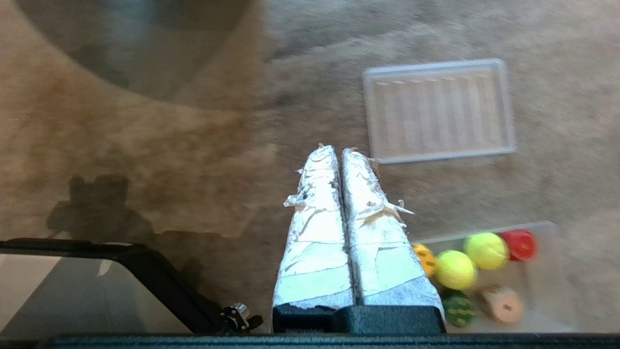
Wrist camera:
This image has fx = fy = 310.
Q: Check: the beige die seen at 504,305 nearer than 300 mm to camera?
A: No.
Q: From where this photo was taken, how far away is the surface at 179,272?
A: Somewhere near 585 mm.
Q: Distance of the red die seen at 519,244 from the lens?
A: Close to 536 mm.
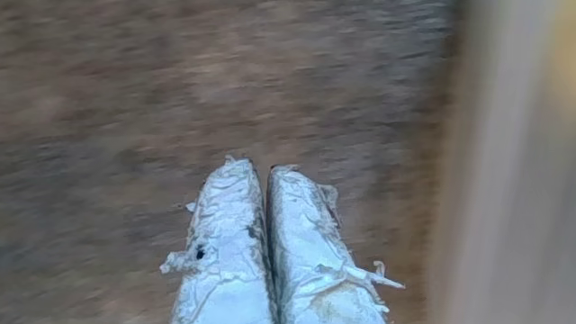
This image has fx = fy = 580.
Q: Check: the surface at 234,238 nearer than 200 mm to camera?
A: Yes.
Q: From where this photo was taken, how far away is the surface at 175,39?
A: Somewhere near 218 mm.
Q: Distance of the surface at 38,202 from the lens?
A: Close to 252 mm.
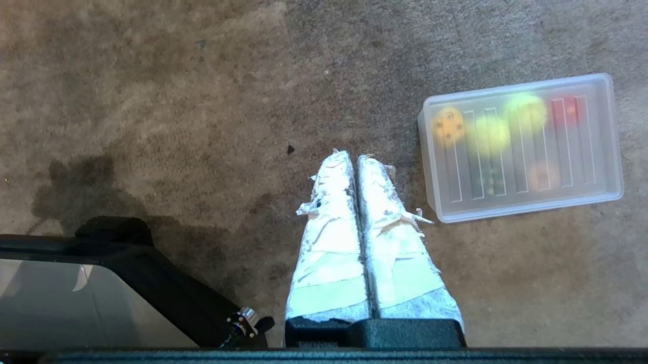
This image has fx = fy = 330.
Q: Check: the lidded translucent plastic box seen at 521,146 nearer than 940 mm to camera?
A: Yes.
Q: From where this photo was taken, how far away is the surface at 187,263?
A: Somewhere near 566 mm.
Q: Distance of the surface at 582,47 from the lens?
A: Close to 537 mm.
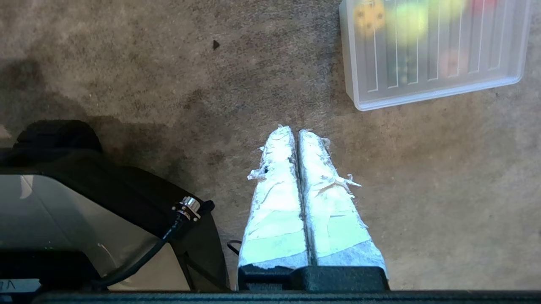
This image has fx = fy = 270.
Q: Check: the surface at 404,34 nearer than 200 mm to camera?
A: No.
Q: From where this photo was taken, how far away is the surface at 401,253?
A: Somewhere near 653 mm.
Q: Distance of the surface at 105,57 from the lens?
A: Close to 468 mm.
